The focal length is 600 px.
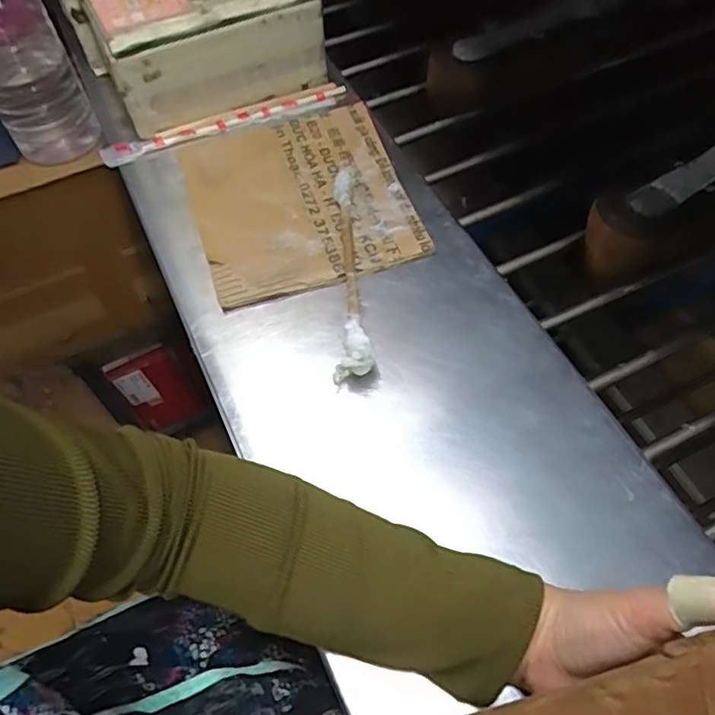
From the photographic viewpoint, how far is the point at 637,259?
491mm

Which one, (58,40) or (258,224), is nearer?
(258,224)

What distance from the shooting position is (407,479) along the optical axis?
0.40 metres

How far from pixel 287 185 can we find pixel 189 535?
32.8cm

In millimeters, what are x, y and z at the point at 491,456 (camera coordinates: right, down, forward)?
(89, 65, 398)

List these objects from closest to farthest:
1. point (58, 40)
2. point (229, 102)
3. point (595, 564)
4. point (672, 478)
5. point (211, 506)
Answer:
point (211, 506) < point (595, 564) < point (229, 102) < point (58, 40) < point (672, 478)

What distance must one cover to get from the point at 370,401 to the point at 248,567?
15.3 cm

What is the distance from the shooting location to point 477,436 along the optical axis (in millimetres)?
405

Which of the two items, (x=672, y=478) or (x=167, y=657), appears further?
(x=672, y=478)

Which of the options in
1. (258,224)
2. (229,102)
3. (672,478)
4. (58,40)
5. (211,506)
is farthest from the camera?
(672,478)

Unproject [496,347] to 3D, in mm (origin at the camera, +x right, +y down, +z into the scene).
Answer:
(101, -7, 437)

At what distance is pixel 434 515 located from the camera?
0.39m

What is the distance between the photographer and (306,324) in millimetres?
457

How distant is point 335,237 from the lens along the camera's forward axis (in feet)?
1.61

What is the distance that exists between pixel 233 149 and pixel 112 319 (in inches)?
17.42

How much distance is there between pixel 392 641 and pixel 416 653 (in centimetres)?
1.3

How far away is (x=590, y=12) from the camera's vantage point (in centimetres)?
60.2

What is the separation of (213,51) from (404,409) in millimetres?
356

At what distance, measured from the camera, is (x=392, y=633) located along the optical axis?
0.31 m

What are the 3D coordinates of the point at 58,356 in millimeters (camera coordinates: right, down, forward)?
(-456, -2, 920)

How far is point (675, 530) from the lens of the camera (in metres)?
0.36

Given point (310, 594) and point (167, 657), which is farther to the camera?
point (167, 657)

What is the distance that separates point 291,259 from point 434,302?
11.7 cm
